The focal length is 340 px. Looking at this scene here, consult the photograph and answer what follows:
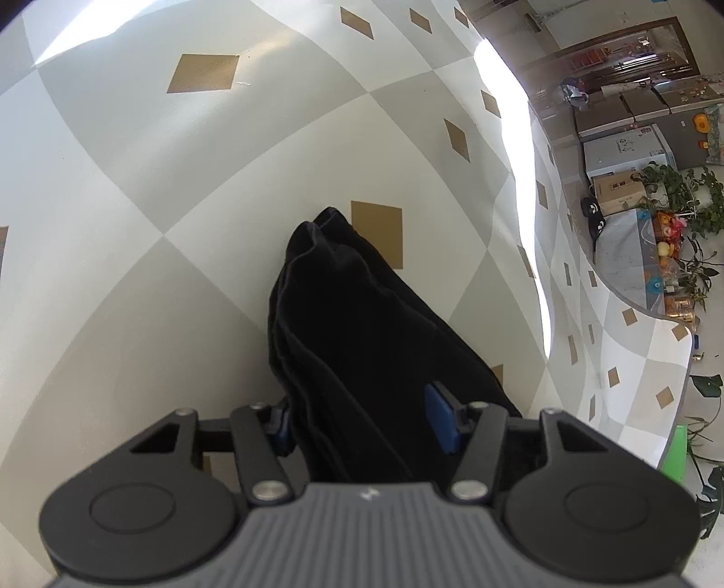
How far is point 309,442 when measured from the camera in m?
0.132

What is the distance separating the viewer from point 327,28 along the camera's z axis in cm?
22.0

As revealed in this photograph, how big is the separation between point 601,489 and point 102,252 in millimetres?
202

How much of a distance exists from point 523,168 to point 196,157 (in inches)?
17.88

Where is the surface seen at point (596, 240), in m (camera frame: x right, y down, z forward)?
(1.395, -0.443, 1.701)

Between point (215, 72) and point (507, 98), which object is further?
point (507, 98)

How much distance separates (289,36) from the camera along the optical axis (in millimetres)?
197

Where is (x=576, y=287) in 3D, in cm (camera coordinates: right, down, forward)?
(42.6, -5.2, 60.1)

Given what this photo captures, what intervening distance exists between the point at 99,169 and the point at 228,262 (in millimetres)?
97

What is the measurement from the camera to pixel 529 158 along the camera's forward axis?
465mm

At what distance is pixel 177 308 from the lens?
13.5cm

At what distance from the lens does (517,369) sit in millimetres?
310

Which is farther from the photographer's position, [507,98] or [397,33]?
[507,98]

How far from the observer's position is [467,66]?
399 millimetres

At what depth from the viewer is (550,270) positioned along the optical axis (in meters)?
0.471

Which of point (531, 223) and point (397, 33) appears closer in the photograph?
point (397, 33)

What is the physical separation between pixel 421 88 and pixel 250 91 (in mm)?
202

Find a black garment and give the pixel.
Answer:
(362, 316)
